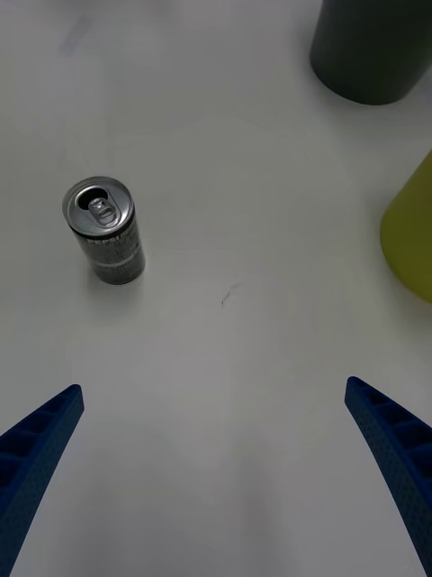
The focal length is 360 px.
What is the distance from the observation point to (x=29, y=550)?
26.3cm

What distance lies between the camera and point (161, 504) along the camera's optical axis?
0.29m

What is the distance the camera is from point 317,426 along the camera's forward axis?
322 mm

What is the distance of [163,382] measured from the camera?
0.32 meters

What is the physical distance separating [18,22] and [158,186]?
0.31 metres

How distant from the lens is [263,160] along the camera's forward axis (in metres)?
0.42

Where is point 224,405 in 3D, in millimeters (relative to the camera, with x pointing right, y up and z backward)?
(11, -103, -321)

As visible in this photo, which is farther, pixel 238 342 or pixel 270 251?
pixel 270 251

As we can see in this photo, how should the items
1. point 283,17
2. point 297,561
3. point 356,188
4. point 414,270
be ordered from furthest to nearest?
point 283,17
point 356,188
point 414,270
point 297,561

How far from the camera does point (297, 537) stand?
11.40 inches

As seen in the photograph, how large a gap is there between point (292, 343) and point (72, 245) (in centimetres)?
24.0

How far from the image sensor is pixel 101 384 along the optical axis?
0.31 m

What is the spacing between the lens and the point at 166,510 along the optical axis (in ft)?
0.94

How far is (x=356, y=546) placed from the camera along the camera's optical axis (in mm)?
291

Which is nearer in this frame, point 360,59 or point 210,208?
point 210,208

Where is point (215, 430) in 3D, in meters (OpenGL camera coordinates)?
(0.003, -0.123, -0.313)

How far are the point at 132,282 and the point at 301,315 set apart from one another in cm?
17.3

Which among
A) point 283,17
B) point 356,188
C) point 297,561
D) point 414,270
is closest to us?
point 297,561

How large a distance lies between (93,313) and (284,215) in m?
0.23

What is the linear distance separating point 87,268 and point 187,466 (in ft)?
0.68

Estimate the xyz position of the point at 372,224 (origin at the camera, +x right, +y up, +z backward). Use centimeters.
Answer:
(18.5, 7.8, -40.7)

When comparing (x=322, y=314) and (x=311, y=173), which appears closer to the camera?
(x=322, y=314)

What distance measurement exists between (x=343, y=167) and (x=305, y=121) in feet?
0.27
